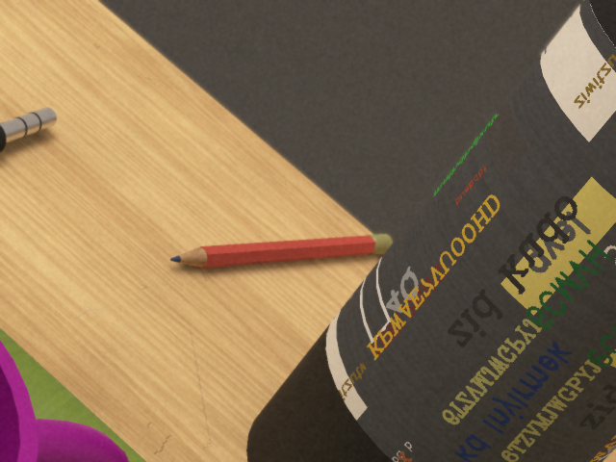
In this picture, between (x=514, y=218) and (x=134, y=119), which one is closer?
(x=514, y=218)

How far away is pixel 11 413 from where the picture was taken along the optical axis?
229 millimetres

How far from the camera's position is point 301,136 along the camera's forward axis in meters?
2.654

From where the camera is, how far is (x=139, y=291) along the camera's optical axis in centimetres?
41.7

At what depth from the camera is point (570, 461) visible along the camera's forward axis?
0.348m

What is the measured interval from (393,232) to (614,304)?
7.387ft

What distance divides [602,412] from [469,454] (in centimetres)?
3.3

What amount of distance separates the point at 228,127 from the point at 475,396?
212 millimetres

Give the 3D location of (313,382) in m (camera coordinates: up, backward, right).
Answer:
(-0.039, -0.371, 0.001)

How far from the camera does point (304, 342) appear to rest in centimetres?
44.5

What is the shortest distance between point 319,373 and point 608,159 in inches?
3.93

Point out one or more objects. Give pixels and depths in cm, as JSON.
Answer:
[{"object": "pencil", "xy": [284, 250], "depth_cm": 46.7}]

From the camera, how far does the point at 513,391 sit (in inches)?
13.14

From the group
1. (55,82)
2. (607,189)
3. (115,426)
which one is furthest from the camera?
(55,82)

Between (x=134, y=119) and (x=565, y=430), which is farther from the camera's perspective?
(x=134, y=119)

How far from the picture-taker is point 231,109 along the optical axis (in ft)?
8.458

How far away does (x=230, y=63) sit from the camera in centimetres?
271.7

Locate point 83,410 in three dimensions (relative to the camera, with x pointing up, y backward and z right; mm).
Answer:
(-40, -326, -50)
